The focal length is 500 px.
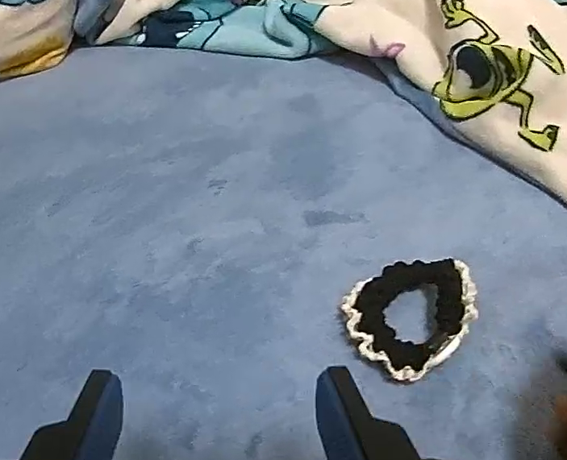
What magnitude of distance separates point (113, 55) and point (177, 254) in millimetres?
293

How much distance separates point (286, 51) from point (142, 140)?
0.615 ft

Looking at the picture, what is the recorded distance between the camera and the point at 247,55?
46.8 centimetres

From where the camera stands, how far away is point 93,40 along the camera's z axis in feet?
1.561

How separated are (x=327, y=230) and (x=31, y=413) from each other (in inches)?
7.39

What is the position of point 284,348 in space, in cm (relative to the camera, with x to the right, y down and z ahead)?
(0.1, 5.5, 22.7)

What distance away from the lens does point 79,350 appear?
212 mm

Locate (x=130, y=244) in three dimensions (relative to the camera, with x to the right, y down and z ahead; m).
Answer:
(-0.085, 0.008, 0.266)

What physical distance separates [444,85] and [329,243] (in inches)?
8.27

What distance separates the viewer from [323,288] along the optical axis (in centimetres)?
25.6

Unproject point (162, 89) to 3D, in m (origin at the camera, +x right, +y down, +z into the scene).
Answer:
(-0.102, -0.122, 0.406)

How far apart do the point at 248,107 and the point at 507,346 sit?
262mm

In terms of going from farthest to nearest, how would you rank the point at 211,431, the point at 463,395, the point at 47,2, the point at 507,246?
1. the point at 47,2
2. the point at 507,246
3. the point at 463,395
4. the point at 211,431

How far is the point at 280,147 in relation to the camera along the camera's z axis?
0.349 metres

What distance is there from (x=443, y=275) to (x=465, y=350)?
39mm

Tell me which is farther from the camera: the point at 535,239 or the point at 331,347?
the point at 535,239

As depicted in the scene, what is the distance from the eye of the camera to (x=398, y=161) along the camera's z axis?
1.143ft

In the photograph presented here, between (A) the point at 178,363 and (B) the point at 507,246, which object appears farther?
(B) the point at 507,246

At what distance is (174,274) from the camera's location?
0.254 m

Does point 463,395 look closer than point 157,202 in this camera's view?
Yes

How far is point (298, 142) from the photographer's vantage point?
356 mm

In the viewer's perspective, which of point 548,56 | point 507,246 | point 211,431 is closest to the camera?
point 211,431

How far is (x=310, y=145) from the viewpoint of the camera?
0.353m
